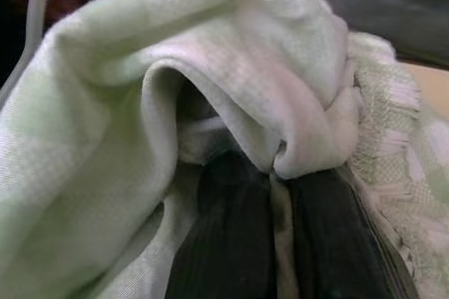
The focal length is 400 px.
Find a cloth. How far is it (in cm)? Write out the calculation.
Position in the image: (216, 247)
Edge pixels: (172, 262), (276, 287)
Size in pixels = √((276 - 172)² + (287 - 262)²) = 107 px
Real size ≈ 1.7 cm
Depth = focal length × real size / size in pixels = 400 × 1.7 / 107 = 6.4 cm
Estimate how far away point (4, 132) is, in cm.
6.3
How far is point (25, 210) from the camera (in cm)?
6.7
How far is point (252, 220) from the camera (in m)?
0.07
